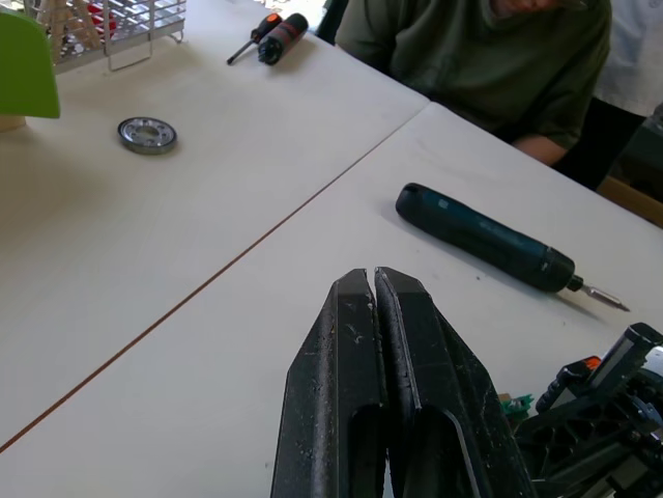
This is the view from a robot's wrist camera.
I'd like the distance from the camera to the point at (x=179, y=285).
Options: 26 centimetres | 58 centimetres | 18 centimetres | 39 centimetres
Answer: 26 centimetres
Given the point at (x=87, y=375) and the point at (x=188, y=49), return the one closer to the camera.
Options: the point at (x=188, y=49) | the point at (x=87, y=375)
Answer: the point at (x=87, y=375)
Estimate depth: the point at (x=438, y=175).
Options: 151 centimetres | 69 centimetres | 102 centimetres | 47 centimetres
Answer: 47 centimetres
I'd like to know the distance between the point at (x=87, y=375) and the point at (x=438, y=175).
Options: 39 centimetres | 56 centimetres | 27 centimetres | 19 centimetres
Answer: 39 centimetres
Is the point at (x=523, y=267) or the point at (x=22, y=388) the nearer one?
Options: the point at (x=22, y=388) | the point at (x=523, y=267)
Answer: the point at (x=22, y=388)
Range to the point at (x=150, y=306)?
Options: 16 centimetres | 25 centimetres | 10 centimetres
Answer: 25 centimetres
